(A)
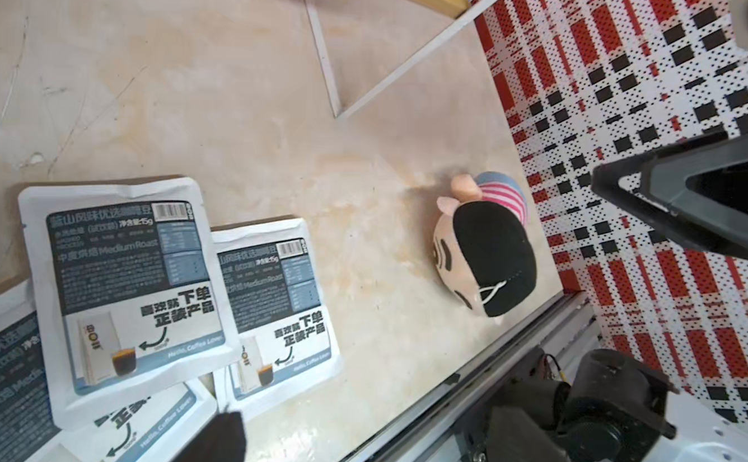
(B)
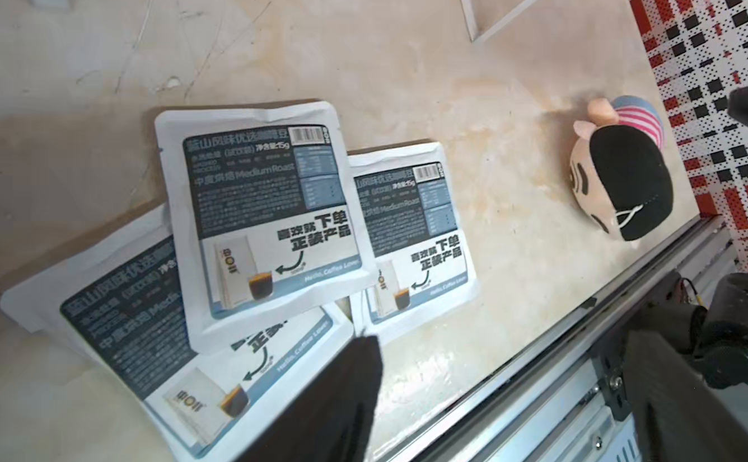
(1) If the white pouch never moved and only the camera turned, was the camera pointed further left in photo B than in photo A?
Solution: yes
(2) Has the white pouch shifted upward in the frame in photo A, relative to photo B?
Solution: no
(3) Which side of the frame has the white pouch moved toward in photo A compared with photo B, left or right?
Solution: left
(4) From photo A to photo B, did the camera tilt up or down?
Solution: down
